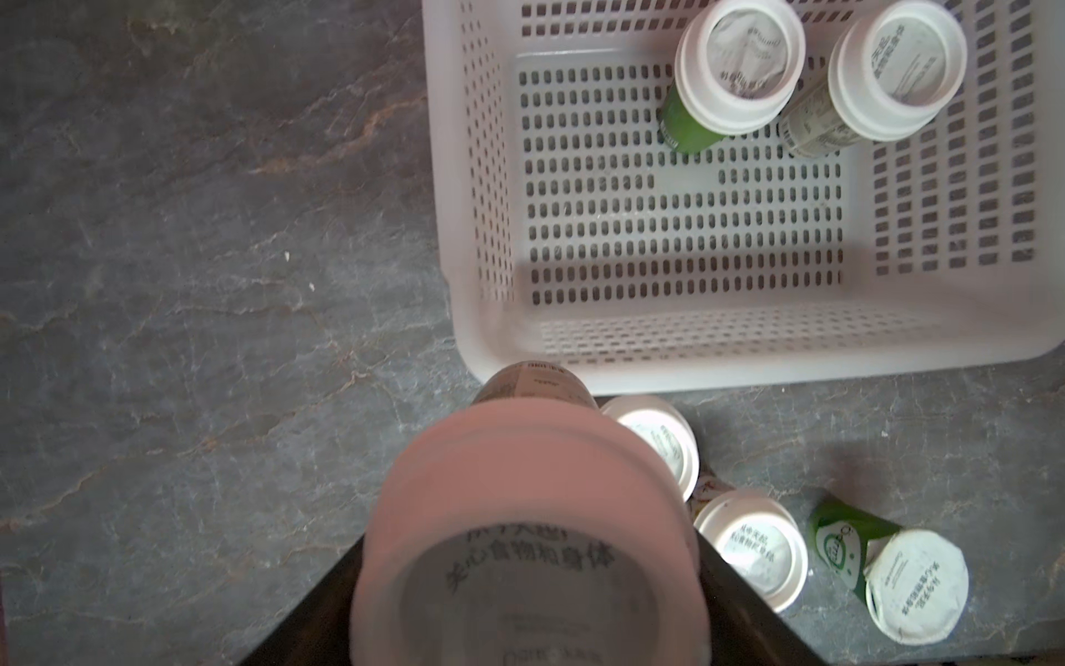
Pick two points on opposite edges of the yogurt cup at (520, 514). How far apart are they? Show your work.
Physical size ≈ 5.8 cm
Edges: (373, 514), (686, 514)
Size in pixels = 686 - 373 = 313 px
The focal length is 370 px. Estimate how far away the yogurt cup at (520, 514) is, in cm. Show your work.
Distance = focal length × physical size / size in pixels = 370 × 5.8 / 313 = 6.9 cm
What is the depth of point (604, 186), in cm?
29.5
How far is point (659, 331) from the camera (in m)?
0.26
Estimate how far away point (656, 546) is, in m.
0.06
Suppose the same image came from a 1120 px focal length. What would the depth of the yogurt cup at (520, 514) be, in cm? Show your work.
Distance = focal length × physical size / size in pixels = 1120 × 5.8 / 313 = 20.8 cm
